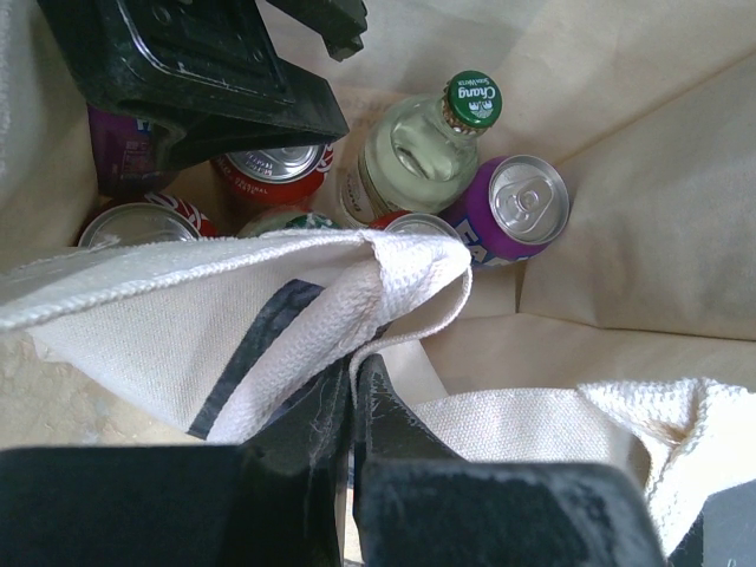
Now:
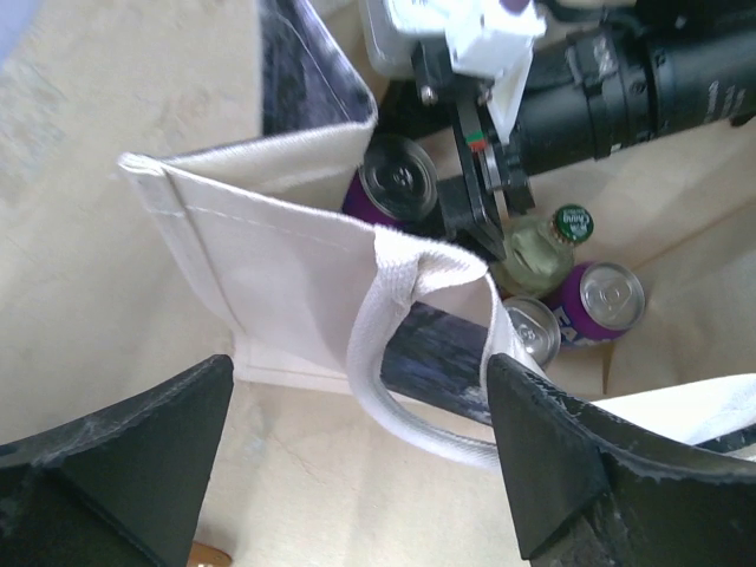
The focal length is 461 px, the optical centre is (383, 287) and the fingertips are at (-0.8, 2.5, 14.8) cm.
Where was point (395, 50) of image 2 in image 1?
out of view
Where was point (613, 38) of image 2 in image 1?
out of view
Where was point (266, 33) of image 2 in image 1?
out of view
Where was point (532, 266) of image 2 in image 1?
[426, 169]
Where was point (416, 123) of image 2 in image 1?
out of view
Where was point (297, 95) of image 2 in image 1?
out of view
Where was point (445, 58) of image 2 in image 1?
out of view
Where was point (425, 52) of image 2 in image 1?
out of view
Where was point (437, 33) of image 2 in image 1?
out of view
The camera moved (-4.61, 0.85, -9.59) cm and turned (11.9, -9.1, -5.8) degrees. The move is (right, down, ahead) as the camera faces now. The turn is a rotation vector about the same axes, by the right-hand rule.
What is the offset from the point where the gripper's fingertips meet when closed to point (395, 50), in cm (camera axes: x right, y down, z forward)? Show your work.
Same point in image 1: out of view, so can't triangulate
Depth by eye: about 14.2 cm
Right of the camera = (x - centre x) * depth / focal length = (395 - 383) * 14.2 / 461 = 0.4 cm
Down from the camera = (y - centre y) * depth / focal length = (50 - 287) * 14.2 / 461 = -7.3 cm
From the fingertips = (right, down, depth) - fingertips = (0.4, -7.3, 14.2) - (-0.8, 2.5, 14.8) = (1.2, -9.8, -0.6) cm
Between the fingers? no
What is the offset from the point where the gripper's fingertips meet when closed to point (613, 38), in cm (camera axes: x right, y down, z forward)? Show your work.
Same point in image 1: out of view, so can't triangulate
Depth by eye: about 18.8 cm
Right of the camera: about 9.5 cm
Down from the camera: about -10.3 cm
From the fingertips = (right, down, depth) - fingertips = (9.5, -10.3, 18.8) - (-0.8, 2.5, 14.8) = (10.3, -12.8, 4.0) cm
Between the fingers? no
